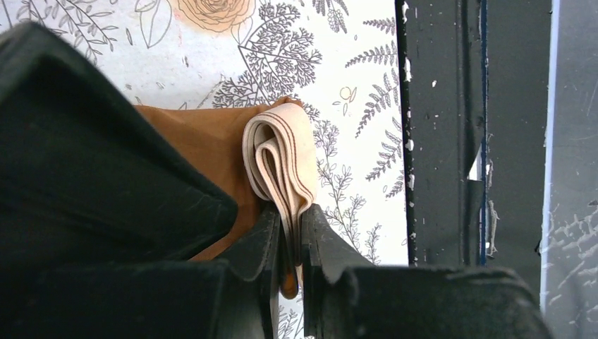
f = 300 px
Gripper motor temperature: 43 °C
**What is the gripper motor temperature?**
The gripper motor temperature is 43 °C.

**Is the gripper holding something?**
Yes, it is pinching a piece of fabric.

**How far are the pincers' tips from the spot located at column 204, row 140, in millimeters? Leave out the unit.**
54

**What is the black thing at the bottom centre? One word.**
Gripper

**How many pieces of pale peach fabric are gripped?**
There is one piece of pale peach fabric in the grip.

